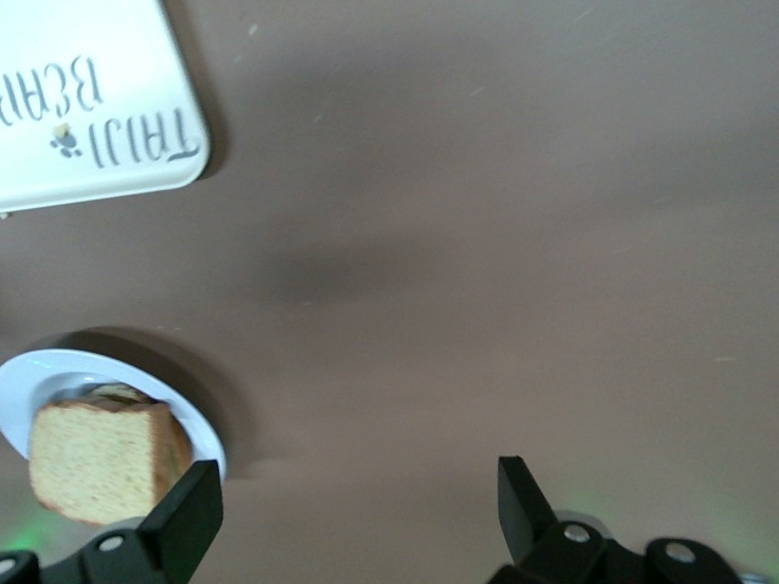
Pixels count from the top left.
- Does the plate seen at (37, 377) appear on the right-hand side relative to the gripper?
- No.
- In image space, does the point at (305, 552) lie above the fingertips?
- No.
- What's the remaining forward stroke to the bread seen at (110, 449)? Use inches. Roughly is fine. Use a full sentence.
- The approach depth from the fingertips to the bread seen at (110, 449) is about 9 inches.
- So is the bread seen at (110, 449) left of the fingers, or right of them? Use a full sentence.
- To center on the bread seen at (110, 449), the arm must translate left.
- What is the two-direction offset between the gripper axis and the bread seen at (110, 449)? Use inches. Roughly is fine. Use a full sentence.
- The alignment correction needed for the bread seen at (110, 449) in the gripper's frame is 9 inches to the left and 4 inches down.
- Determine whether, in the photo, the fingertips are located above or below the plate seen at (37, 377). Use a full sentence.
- The fingertips appear below the plate seen at (37, 377) in the photo.
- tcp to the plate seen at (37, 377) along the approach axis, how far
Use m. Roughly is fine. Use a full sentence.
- Ignoring sideways offset, the plate seen at (37, 377) is ahead of the fingertips along the tool axis by 0.25 metres.
